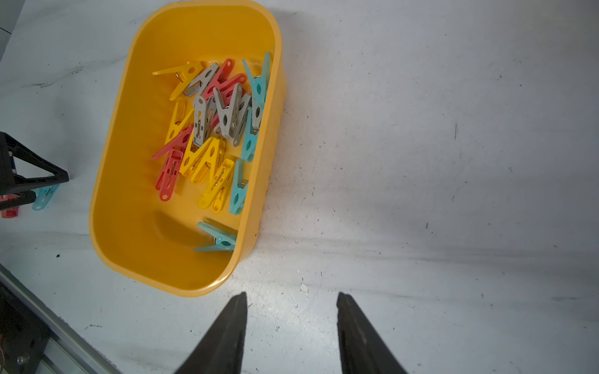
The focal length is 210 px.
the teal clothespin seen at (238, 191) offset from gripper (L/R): left: 6 cm
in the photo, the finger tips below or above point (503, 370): above
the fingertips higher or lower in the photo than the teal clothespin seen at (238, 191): lower
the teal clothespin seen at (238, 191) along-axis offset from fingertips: 14 cm
